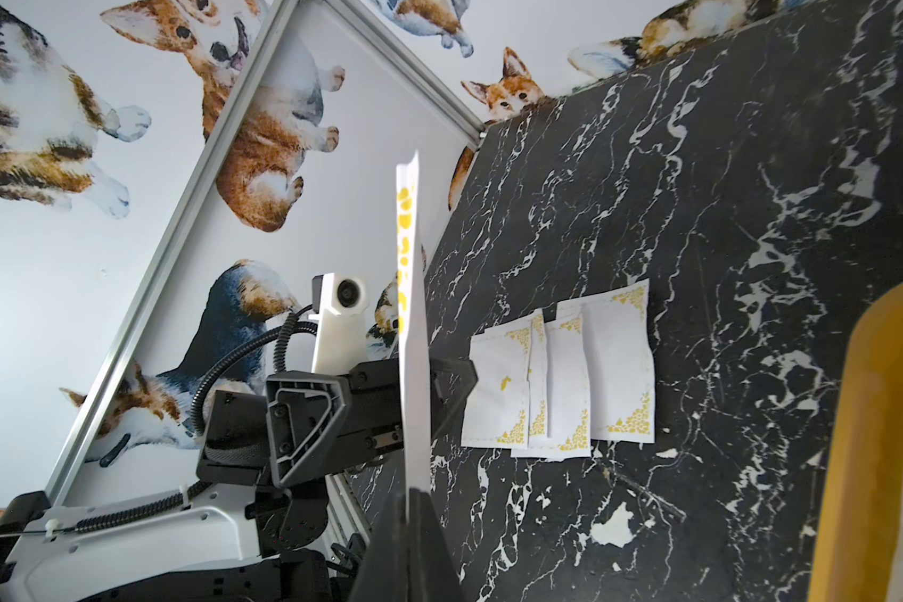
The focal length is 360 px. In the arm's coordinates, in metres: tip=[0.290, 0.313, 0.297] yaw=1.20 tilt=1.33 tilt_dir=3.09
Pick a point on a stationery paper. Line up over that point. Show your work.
Stationery paper: pixel (615, 339)
Spot straight below the gripper: (758, 586)
Error right in the picture ~ -0.018 m
Error up in the picture ~ 0.183 m
Picture right, in the arm's axes = (cos(yaw), sin(yaw)) = (cos(1.20), sin(1.20)) = (0.362, 0.932)
Picture up, in the arm's axes = (-sin(yaw), cos(yaw)) = (-0.932, 0.362)
Move = error right * picture right + error up * picture up = -0.018 * (0.362, 0.932) + 0.183 * (-0.932, 0.362) = (-0.177, 0.049) m
New position = tip + move = (0.290, 0.313) + (-0.177, 0.049) = (0.113, 0.362) m
Distance to move = sqrt((-0.177)**2 + 0.049**2) = 0.184 m
Lined up already (within 0.02 m)? 0.184 >= 0.02, so no
